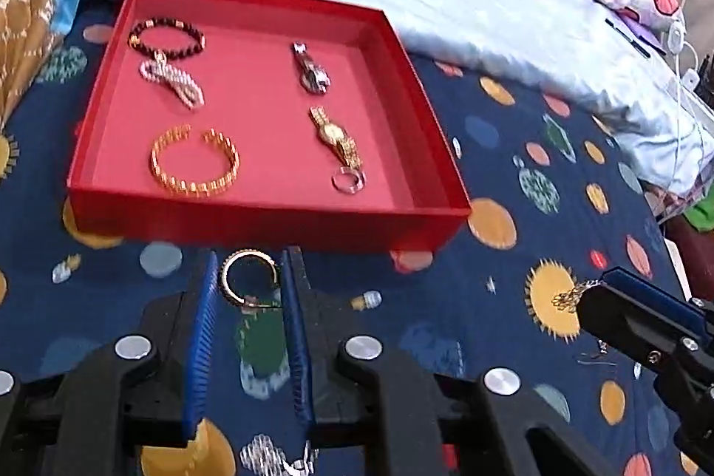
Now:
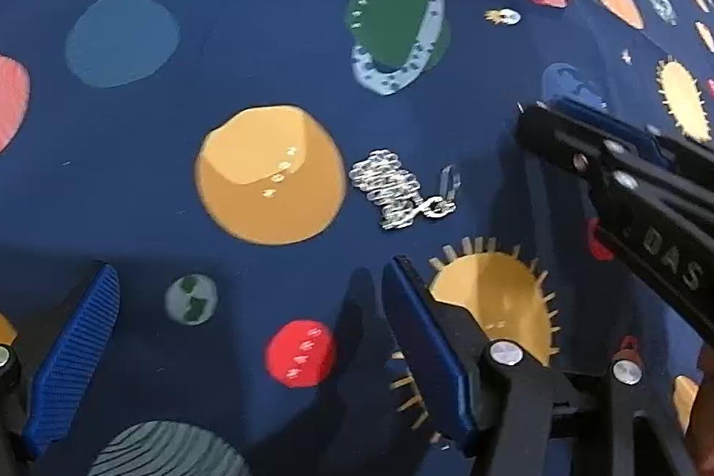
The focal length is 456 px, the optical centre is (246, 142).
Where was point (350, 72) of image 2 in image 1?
[238, 384]
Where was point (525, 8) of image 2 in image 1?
[389, 284]
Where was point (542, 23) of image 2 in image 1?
[403, 293]
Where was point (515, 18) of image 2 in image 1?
[377, 299]
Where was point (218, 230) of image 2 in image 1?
out of view
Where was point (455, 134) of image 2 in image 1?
hidden
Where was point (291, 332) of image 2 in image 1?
out of view
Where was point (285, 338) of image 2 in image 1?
out of view
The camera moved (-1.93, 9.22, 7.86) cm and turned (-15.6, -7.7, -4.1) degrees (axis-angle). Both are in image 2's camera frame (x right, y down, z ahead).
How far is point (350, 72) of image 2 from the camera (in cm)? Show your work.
Same point in image 1: (238, 384)
Lens distortion: too large to triangulate
Estimated depth ≈ 16.4 cm
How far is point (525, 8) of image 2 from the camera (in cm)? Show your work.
Same point in image 1: (389, 284)
Lens distortion: too large to triangulate
Estimated depth ≈ 19.7 cm
